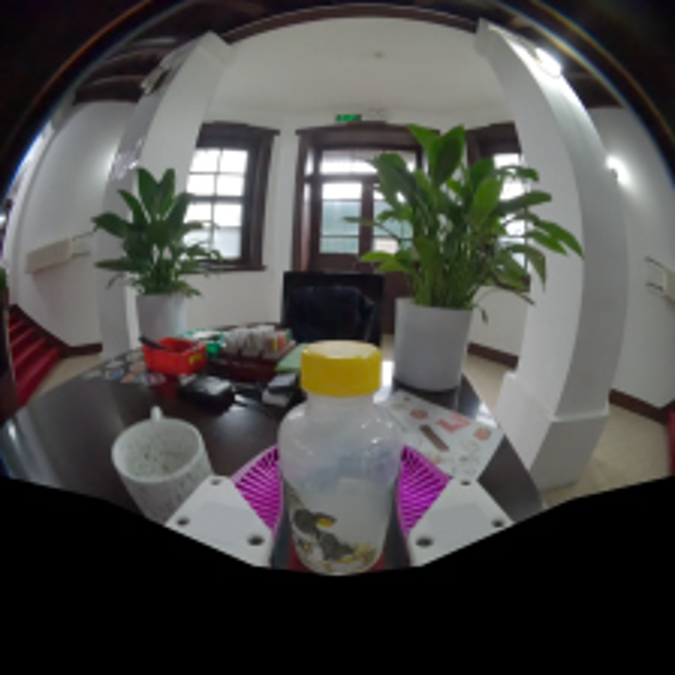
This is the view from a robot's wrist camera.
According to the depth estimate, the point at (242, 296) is 3.26 meters from the camera.
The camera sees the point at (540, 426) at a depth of 0.81 meters.
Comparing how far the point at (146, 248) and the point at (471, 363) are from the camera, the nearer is the point at (146, 248).
